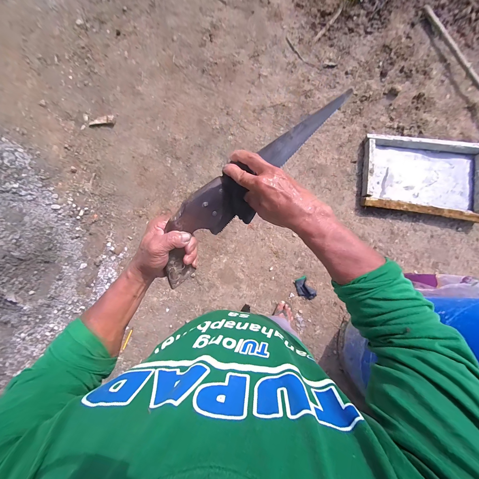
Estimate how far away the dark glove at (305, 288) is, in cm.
134.2
